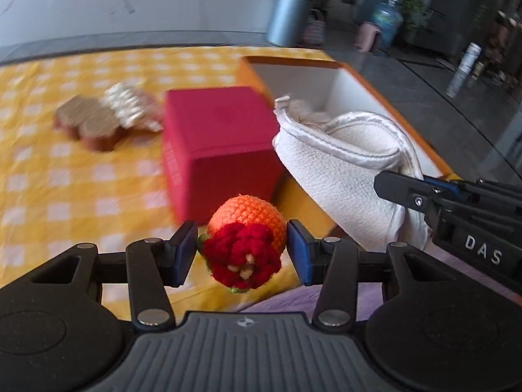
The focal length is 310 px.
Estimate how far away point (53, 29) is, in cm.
137.9
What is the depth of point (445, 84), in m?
2.253
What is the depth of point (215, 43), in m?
1.702
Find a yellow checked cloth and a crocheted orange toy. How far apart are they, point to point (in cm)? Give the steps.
Yellow checked cloth: at (6, 194), depth ≈ 30.7 cm
Crocheted orange toy: at (244, 240), depth ≈ 12.0 cm
Difference in the image plane ≈ 30.8 cm
Depth difference = 30.7 − 12.0 = 18.7 cm
Distance = √(difference in the image plane² + depth difference²) = √(30.8² + 18.7²) = 36.0 cm
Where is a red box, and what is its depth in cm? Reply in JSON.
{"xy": [219, 155], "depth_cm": 28.3}
